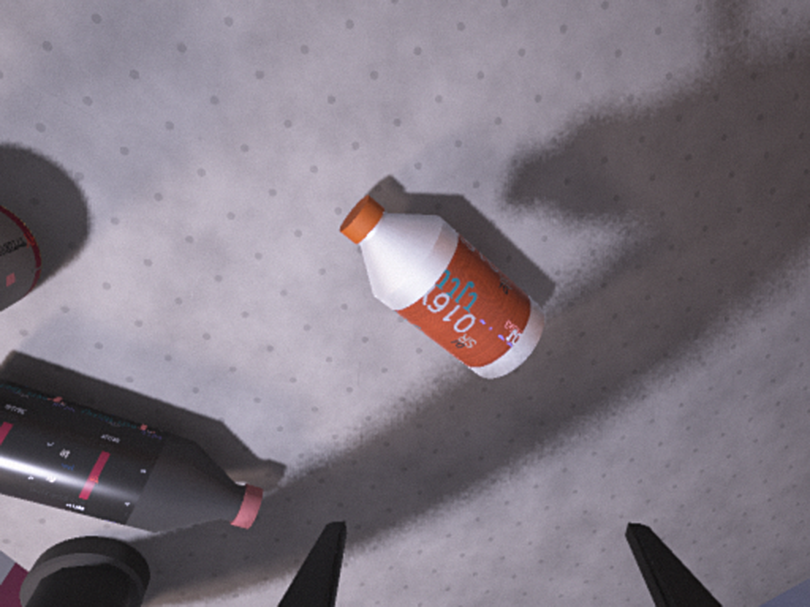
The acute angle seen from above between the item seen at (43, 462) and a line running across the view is 31 degrees.
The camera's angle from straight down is 23 degrees.
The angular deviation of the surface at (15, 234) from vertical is 0 degrees.
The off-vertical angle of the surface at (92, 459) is 47 degrees.
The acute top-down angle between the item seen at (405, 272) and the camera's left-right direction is 41 degrees.
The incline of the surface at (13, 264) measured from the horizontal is 90 degrees.
